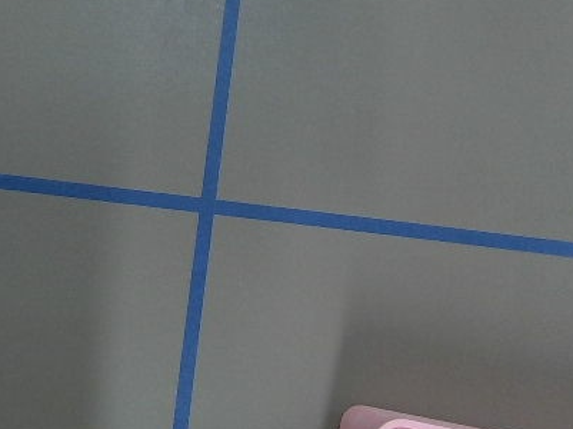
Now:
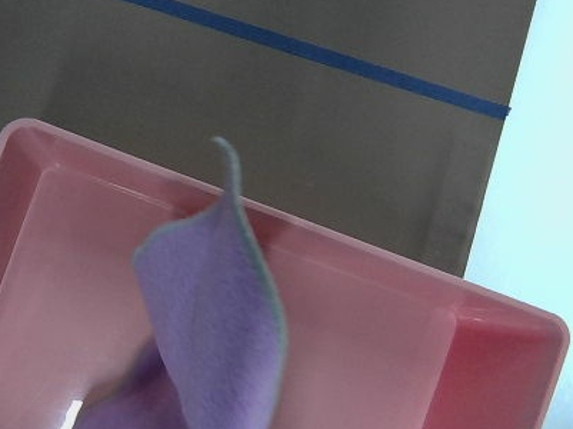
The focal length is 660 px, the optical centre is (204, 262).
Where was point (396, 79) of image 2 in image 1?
out of view
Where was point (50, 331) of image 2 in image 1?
out of view
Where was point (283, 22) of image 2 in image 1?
[552, 227]
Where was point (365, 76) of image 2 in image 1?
out of view
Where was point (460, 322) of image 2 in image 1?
out of view
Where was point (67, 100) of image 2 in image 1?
[357, 343]
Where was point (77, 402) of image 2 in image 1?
out of view
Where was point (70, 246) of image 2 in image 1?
out of view
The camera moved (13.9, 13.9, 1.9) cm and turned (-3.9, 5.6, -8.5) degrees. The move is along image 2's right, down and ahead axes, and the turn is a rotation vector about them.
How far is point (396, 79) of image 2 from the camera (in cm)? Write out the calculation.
Same point in image 1: out of view, so can't triangulate
Depth ≈ 45.2 cm
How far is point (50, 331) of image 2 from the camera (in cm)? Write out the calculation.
Same point in image 1: out of view, so can't triangulate
Depth ≈ 42.4 cm
